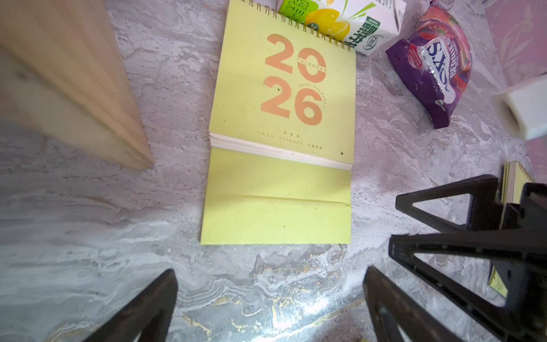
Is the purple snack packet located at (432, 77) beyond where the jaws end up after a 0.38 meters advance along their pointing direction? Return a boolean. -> false
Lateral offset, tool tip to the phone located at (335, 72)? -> This photo doesn't show any phone.
